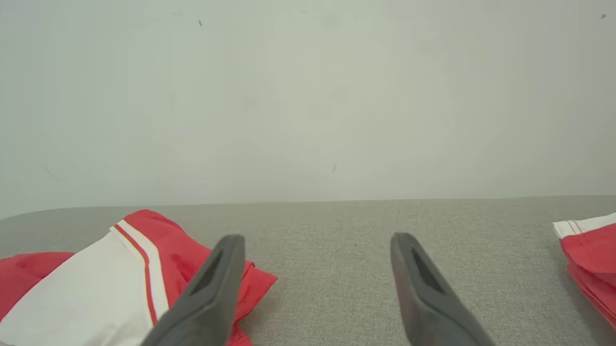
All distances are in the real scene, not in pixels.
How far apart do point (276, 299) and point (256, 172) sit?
14.64 inches

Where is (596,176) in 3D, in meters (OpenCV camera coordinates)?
(0.436, 0.002, 0.525)

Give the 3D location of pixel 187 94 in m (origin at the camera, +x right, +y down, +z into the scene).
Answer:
(-0.193, -0.124, 0.631)

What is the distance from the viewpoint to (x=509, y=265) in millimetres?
300

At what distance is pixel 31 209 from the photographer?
78.4 cm

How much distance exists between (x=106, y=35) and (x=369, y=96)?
0.43 metres

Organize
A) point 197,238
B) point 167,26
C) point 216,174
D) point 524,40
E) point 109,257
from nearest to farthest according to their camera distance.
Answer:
1. point 109,257
2. point 197,238
3. point 524,40
4. point 167,26
5. point 216,174

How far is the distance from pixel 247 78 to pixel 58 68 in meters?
0.34

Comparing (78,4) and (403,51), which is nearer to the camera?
(403,51)

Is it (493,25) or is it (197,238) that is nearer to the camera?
(197,238)

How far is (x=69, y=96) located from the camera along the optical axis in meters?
0.68

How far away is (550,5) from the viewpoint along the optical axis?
484 millimetres

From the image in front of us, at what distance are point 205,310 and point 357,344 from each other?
0.642ft

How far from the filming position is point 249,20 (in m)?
0.57

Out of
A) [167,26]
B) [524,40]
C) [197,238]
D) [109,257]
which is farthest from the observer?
[167,26]

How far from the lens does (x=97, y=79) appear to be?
0.66 m

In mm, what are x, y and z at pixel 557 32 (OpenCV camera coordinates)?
(329, -186, 489)

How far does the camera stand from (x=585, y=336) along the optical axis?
22.1cm

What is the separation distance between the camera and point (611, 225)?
27.1 cm

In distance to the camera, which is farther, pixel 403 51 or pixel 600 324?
pixel 403 51

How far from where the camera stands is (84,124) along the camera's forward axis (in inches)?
27.21

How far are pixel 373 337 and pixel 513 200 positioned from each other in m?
0.28

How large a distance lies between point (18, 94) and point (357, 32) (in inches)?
23.99
